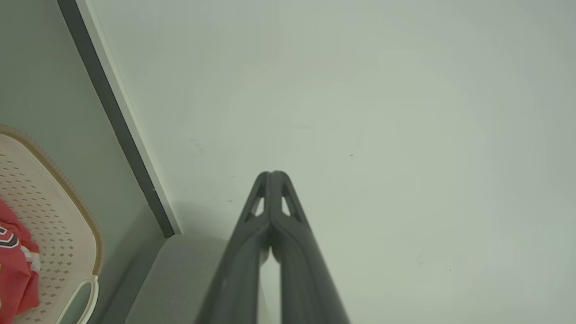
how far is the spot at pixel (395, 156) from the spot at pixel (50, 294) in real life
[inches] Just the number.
29.1
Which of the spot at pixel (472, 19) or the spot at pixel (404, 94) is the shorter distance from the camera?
spot at pixel (472, 19)
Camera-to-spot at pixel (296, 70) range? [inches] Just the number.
25.3
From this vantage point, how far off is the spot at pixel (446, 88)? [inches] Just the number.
23.9
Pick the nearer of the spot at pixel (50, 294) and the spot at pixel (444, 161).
spot at pixel (50, 294)
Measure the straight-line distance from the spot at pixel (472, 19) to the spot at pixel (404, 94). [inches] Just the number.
6.9
